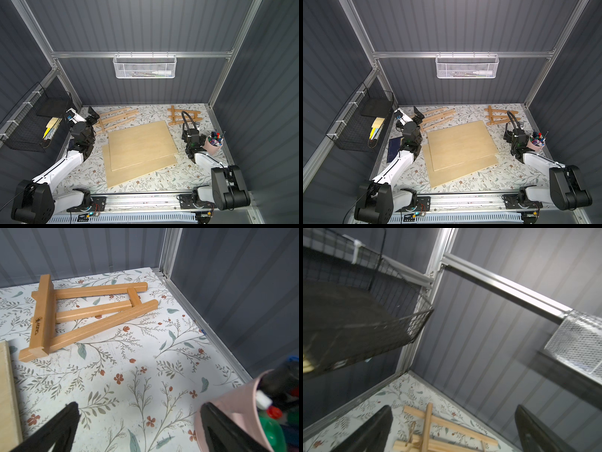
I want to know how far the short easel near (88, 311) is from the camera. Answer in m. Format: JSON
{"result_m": 0.285}
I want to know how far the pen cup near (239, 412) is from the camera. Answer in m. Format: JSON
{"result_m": 0.111}
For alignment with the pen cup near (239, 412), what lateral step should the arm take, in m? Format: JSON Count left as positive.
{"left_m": -0.086}
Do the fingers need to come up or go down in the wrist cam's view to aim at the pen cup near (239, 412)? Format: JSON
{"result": "down"}
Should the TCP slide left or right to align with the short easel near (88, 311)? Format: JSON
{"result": "left"}
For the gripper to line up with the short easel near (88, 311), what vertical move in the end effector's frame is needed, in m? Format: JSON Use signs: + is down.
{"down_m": -0.010}
